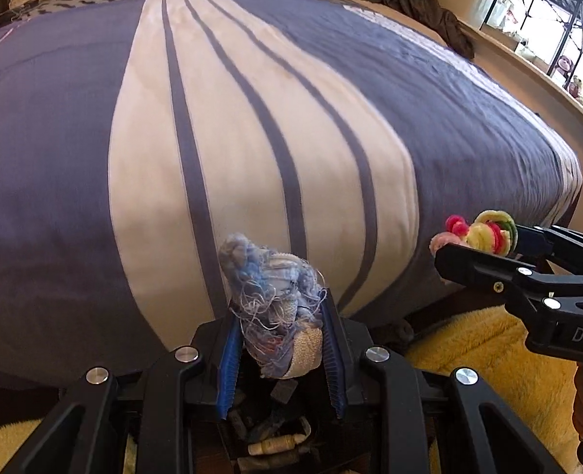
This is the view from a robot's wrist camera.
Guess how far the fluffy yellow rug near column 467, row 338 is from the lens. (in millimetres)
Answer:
370 millimetres
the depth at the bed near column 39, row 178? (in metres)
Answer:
0.13 metres
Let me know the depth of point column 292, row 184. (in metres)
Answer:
0.17 metres
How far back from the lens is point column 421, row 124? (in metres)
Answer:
0.23 metres
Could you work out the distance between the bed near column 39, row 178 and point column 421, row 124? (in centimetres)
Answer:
29 centimetres
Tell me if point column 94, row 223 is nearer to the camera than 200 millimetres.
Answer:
Yes
